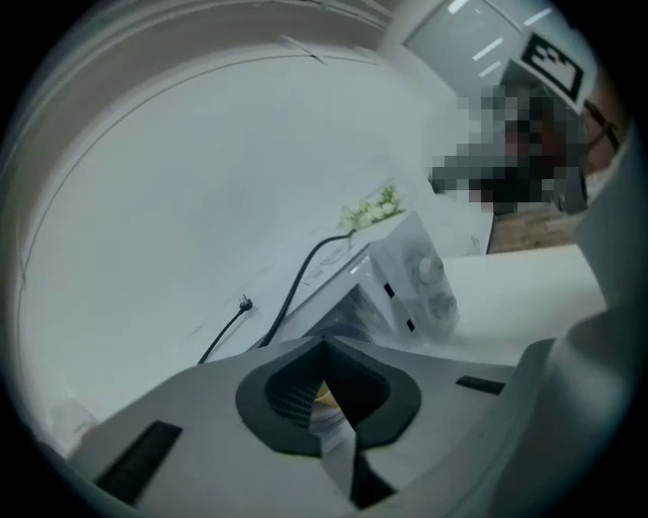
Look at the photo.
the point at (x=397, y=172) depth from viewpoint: 68.6 cm.
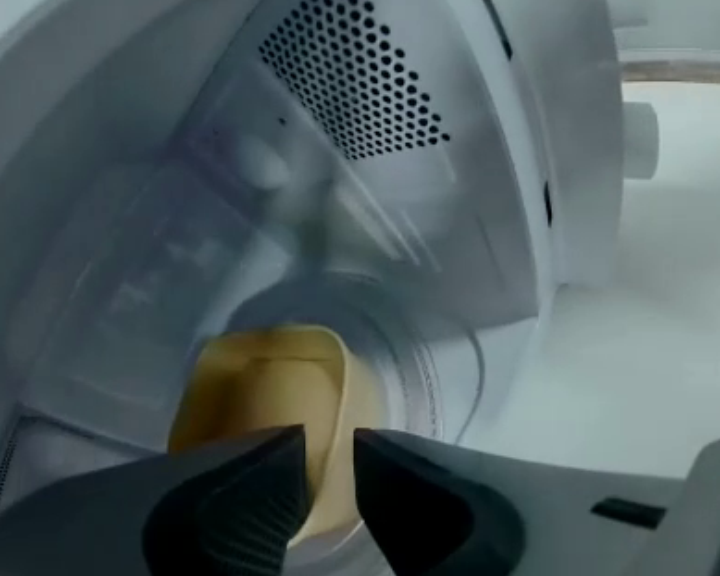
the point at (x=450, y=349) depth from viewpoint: 16.1 cm.
